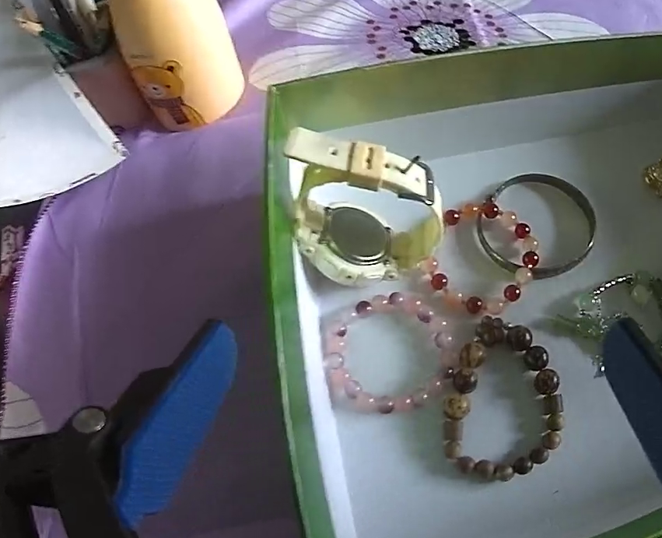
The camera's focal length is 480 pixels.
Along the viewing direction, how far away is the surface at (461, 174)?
0.245 m
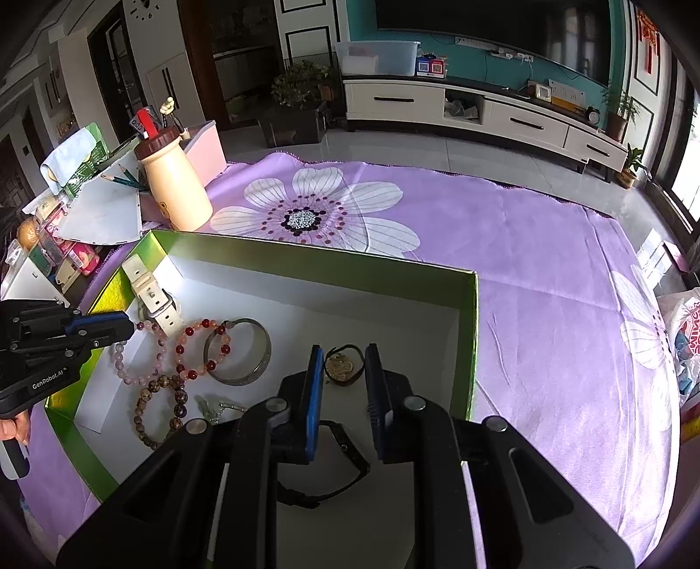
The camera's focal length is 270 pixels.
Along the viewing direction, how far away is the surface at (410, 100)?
1.277 m
